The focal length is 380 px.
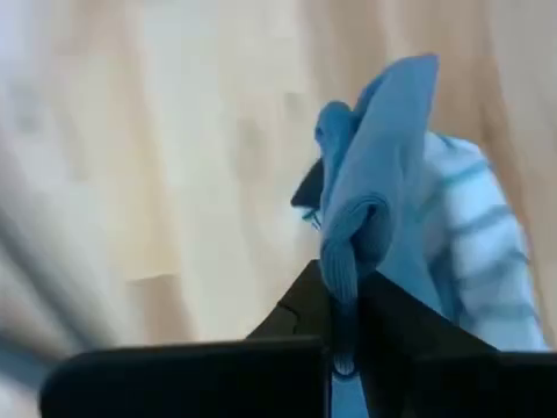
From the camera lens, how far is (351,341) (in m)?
0.083

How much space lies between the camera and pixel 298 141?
181 mm

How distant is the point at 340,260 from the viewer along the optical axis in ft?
0.272

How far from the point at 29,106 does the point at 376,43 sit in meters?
0.199

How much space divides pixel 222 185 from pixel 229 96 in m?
0.044

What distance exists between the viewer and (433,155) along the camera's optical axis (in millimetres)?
141

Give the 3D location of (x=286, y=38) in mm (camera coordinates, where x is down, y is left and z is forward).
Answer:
(-82, -4, 181)

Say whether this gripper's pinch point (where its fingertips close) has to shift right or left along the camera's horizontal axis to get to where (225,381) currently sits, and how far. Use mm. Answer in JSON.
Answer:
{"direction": "left", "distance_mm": 26}

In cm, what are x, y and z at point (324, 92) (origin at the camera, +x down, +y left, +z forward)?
(-5.5, -2.2, 17.7)

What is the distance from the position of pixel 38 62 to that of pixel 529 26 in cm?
25.4

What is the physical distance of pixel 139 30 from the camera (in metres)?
0.206

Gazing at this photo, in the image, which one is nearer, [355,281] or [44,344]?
[355,281]

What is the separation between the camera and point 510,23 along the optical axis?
0.495ft

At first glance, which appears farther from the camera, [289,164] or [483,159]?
[289,164]

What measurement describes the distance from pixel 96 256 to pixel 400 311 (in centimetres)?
19.5

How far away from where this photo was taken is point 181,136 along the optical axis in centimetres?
20.0

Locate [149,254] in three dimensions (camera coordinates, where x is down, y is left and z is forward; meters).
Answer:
(0.025, 0.069, 0.209)

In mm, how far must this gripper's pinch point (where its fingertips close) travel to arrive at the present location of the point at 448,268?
49

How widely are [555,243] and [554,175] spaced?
2.9cm

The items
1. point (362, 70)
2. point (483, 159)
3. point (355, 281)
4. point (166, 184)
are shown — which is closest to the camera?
point (355, 281)

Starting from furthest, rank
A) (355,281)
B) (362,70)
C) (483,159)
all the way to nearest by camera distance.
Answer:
(362,70) → (483,159) → (355,281)

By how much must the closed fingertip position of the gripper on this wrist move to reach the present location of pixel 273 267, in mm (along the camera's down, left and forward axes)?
(9, 23, 80)

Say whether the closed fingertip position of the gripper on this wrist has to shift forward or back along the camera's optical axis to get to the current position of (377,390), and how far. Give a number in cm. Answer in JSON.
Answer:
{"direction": "back", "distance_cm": 3.4}

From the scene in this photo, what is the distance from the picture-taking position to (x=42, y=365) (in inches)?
9.00

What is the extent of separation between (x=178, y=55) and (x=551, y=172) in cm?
18.6

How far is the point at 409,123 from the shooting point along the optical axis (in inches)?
4.15

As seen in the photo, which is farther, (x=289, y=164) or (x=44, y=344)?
(x=44, y=344)
